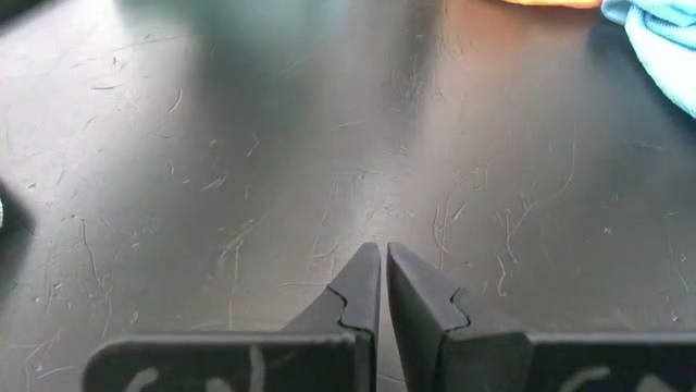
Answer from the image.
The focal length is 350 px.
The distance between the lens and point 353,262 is 89 mm.
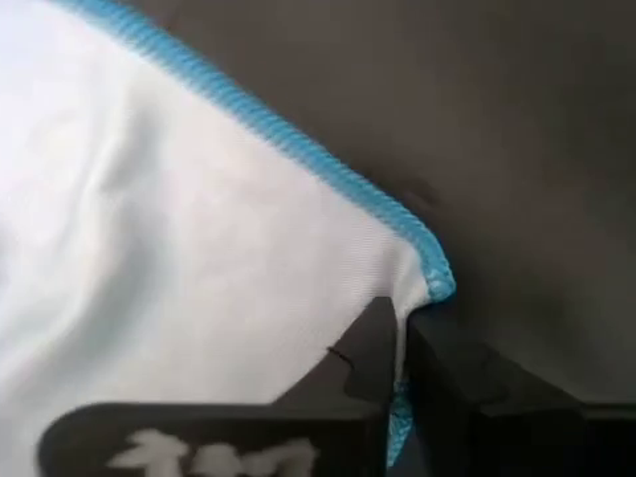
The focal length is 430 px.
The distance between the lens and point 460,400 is 60 mm.
